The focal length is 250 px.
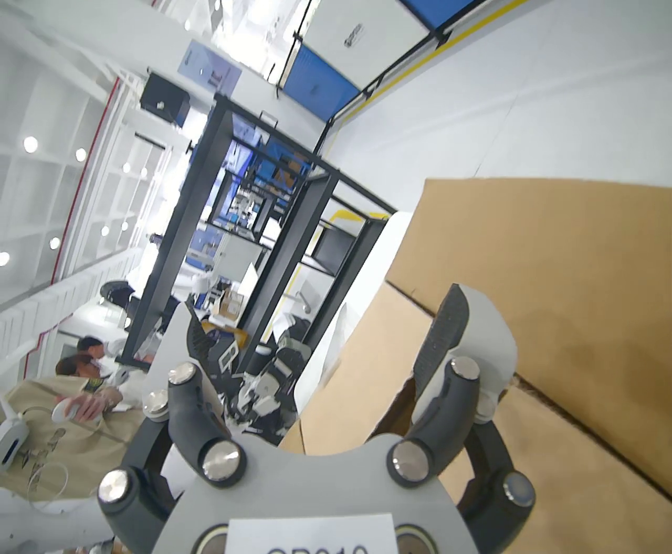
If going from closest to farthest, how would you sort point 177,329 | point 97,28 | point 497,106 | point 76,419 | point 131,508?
1. point 131,508
2. point 177,329
3. point 76,419
4. point 497,106
5. point 97,28

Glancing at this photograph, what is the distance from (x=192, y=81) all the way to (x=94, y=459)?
3764mm

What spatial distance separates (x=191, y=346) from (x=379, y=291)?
23.4cm

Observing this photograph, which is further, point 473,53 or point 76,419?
point 473,53

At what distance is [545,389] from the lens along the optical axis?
0.425ft

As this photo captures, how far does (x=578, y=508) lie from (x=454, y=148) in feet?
5.728

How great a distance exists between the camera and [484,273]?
181mm

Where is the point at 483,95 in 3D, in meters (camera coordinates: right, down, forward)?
(0.905, -1.049, 1.462)

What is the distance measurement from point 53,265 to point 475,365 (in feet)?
20.749

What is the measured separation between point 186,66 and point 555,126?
372.0cm

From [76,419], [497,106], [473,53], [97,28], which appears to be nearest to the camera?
[76,419]

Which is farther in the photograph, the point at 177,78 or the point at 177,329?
the point at 177,78

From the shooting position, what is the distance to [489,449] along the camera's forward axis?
71 millimetres

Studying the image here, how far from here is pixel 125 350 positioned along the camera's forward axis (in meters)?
0.662

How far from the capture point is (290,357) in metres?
0.466

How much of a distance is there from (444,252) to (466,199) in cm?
4.8

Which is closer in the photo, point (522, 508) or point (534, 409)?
point (522, 508)

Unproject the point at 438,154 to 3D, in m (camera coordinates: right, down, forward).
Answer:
(0.679, -0.740, 1.614)

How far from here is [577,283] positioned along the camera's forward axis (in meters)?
0.128

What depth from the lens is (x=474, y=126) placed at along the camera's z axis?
1.432m

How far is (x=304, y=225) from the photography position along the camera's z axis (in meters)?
0.752

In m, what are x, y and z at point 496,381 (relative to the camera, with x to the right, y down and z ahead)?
(0.049, 0.034, 0.075)

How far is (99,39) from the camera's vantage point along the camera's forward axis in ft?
8.321
